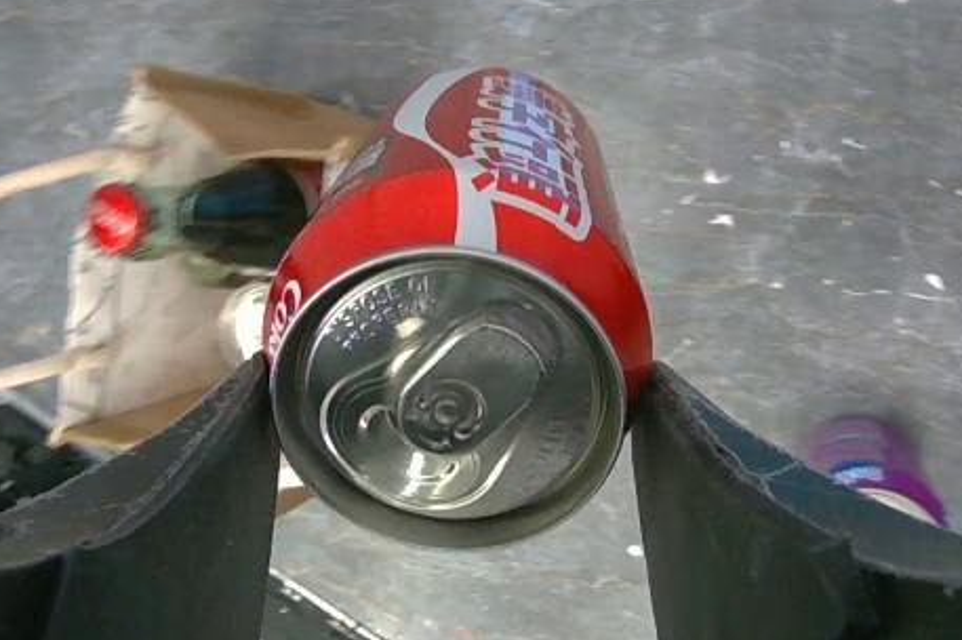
Question: Edge to edge, how wide is the can at x=459, y=344 (cm)? Answer in a sentence.
Answer: The real width of the can at x=459, y=344 is roughly 6.0 cm.

Question: How far from the camera would you say the can at x=459, y=344 is (cm)? Answer in a sentence.
Answer: Seen from the camera, the can at x=459, y=344 lies at a depth of 12.5 cm.

